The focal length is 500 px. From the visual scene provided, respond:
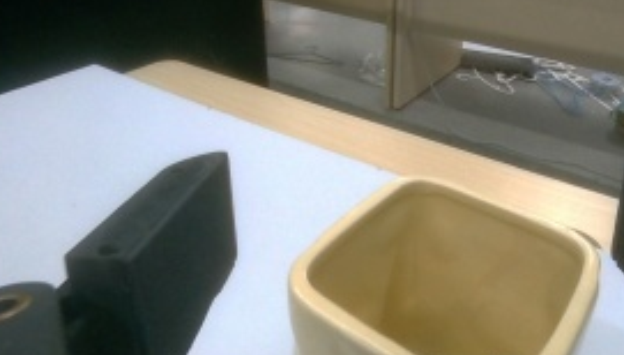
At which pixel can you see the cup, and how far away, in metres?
(434, 328), 0.224 metres

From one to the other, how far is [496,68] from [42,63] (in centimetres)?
167.2

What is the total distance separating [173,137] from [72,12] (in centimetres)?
103.1

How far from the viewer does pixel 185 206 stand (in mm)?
78

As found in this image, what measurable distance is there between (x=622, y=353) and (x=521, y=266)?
4.96 inches

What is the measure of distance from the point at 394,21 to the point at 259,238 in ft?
4.680

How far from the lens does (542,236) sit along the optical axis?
17.1 cm

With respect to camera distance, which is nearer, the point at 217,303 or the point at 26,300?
the point at 26,300

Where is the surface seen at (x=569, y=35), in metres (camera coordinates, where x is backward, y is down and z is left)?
(-1.337, -0.408, -0.744)

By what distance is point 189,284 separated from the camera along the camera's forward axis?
0.082 m

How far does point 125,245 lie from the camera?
0.066m

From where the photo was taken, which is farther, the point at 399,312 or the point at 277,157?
the point at 277,157

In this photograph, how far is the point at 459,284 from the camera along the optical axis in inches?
8.13

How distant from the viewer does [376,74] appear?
2.123m

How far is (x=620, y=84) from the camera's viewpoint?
77.52 inches

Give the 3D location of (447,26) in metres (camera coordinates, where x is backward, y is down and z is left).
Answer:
(-1.556, -0.490, -0.442)

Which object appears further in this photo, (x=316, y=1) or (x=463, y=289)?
(x=316, y=1)

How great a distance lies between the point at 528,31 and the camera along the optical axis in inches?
55.23
